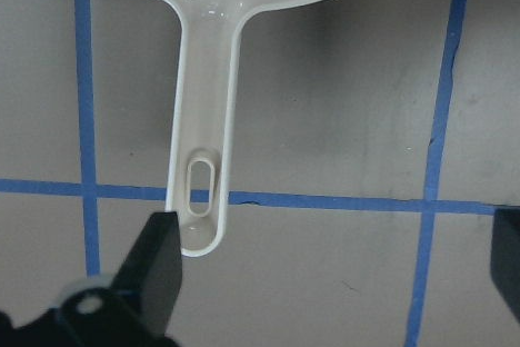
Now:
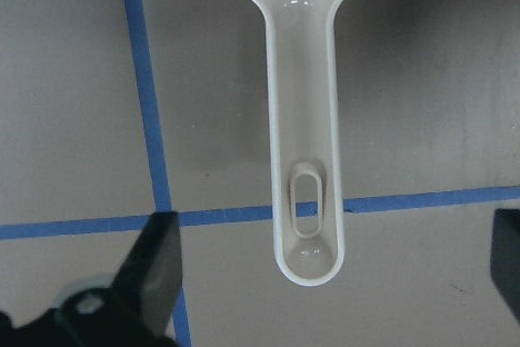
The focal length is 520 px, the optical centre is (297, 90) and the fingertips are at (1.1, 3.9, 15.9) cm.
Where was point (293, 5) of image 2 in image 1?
[211, 15]
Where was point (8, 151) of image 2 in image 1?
out of view
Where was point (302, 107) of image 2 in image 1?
[206, 104]
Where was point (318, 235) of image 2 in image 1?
[207, 215]
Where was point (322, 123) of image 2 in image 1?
[221, 119]
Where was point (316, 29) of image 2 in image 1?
[225, 39]
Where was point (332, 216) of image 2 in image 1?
[218, 199]
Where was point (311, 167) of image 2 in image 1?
[208, 156]
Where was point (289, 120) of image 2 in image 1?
[193, 113]
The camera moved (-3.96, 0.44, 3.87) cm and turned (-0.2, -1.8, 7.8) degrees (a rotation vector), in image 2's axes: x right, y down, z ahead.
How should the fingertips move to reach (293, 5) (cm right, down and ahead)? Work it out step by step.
Match in image 1: (211, 15)
Lens distortion: small
With the camera's turn undone = (211, 15) rotated by (0.2, 1.8, -7.8) degrees = (218, 25)
Disparity in x = 218 − 293 = -75 px
Pixels from centre = 218 − 297 = -79 px
Depth = (focal length × move right − pixels from centre × move ahead) ÷ disparity = (520 × (-3.96) − (-79) × 3.87) ÷ (-75) = (-2059.2 − (-305.73)) ÷ (-75) = -1753.47 ÷ (-75) = 23.4 cm
Right of the camera = (x − centre x) × depth ÷ focal length = (293 − 297) × 23.4 ÷ 520 = -0.2 cm
Down from the camera = (y − centre y) × depth ÷ focal length = (5 − 90) × 23.4 ÷ 520 = -3.8 cm
Offset = (right, down, depth) − fingertips = (-0.2, -3.8, 23.4) − (1.1, 3.9, 15.9) = (-1.3, -7.7, 7.5) cm
Would the fingertips close on that exact spot? no
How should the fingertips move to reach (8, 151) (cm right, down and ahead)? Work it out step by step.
Match in image 1: out of view, so can't triangulate
Estimated depth ≈ 30.8 cm
Right of the camera = (x − centre x) × depth ÷ focal length = (8 − 297) × 30.8 ÷ 520 = -17.1 cm
Down from the camera = (y − centre y) × depth ÷ focal length = (151 − 90) × 30.8 ÷ 520 = 3.6 cm
Offset = (right, down, depth) − fingertips = (-17.1, 3.6, 30.8) − (1.1, 3.9, 15.9) = (-18.2, -0.3, 14.9) cm
Would the fingertips close on that exact spot? no
